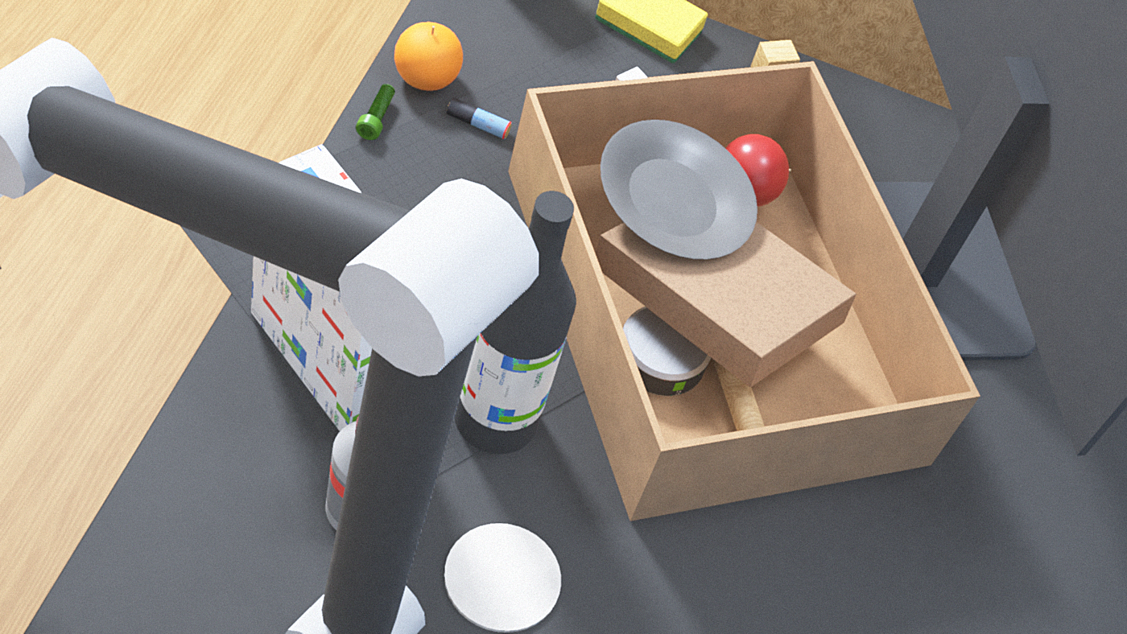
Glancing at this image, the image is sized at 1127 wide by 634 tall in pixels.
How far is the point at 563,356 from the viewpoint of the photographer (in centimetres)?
151.6

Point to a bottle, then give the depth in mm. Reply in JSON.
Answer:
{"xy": [522, 344], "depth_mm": 1306}

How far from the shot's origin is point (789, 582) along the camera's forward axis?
1.422 m

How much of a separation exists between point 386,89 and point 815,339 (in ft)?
1.637

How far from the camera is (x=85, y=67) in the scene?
1.029 metres

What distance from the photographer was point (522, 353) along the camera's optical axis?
4.317 feet

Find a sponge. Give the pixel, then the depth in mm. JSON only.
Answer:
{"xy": [654, 23], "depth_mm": 1753}

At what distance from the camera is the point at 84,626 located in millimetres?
1286

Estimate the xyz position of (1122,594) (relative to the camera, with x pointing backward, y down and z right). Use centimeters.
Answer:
(-147.6, 25.0, 50.4)

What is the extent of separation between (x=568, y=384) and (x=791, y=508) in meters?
0.230

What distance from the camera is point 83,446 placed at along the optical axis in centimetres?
232.9

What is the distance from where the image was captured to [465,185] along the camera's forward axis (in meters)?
0.855

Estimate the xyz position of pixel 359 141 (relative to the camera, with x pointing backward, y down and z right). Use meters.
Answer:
(-1.624, -0.174, -0.202)

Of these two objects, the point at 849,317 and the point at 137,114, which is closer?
the point at 137,114

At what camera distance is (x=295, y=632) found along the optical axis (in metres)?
1.193

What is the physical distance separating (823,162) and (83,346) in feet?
4.170

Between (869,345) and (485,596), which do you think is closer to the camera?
(485,596)

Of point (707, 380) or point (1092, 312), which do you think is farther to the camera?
point (707, 380)

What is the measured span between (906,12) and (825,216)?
0.395 metres
